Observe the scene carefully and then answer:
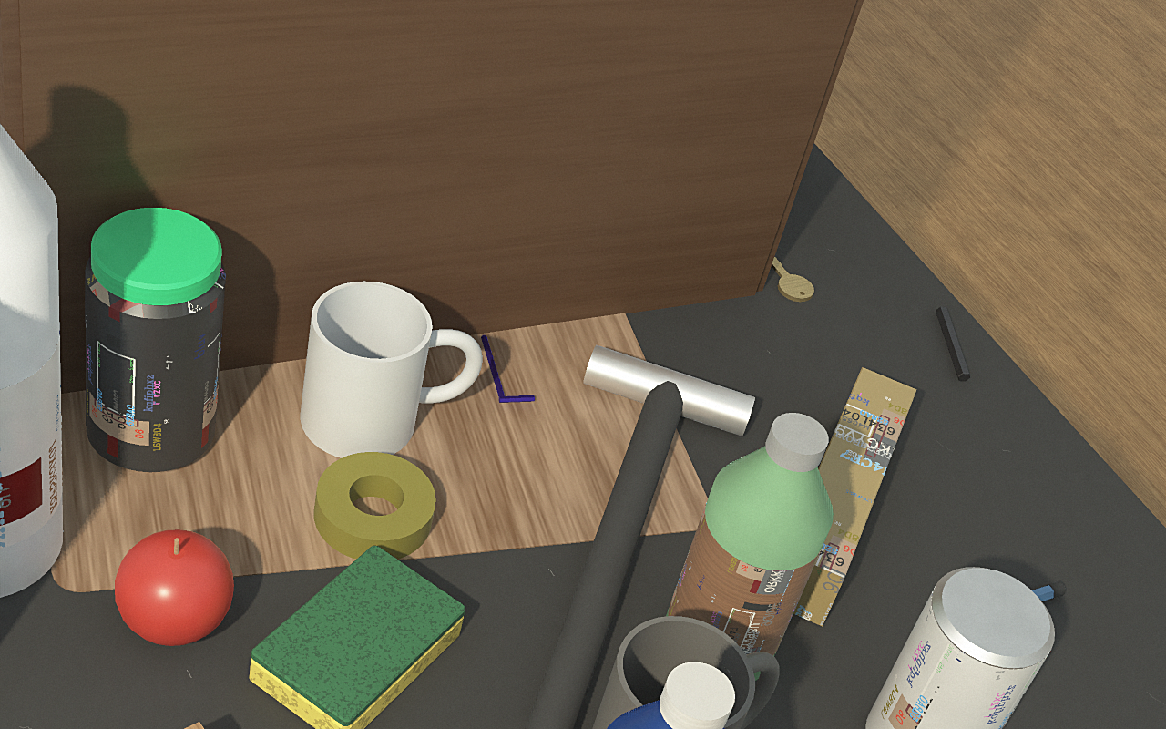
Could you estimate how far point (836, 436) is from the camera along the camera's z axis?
1066 mm

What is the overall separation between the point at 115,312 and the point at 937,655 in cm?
46.9

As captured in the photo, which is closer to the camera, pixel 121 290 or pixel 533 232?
pixel 121 290

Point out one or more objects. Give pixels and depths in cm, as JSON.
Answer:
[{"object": "mug", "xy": [676, 648], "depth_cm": 87.1}, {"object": "key", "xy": [792, 284], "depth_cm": 124.2}]

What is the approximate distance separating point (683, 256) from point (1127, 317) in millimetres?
1456

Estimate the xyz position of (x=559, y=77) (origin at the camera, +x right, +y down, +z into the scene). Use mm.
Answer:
(-14, -171, 1012)

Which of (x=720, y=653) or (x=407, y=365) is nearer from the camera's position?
(x=720, y=653)

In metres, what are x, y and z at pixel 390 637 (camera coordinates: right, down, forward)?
(-0.103, 0.147, 0.912)

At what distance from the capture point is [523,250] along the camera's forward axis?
1.101m

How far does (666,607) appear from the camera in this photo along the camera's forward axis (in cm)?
99.8

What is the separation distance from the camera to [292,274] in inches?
40.78

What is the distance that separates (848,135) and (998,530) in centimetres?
162.3

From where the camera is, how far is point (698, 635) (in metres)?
0.862

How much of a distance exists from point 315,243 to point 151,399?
14.4 centimetres

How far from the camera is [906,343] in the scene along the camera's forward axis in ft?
4.014

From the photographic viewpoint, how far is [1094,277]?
249.6cm

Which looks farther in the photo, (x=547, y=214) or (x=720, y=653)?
(x=547, y=214)

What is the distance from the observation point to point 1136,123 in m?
2.847
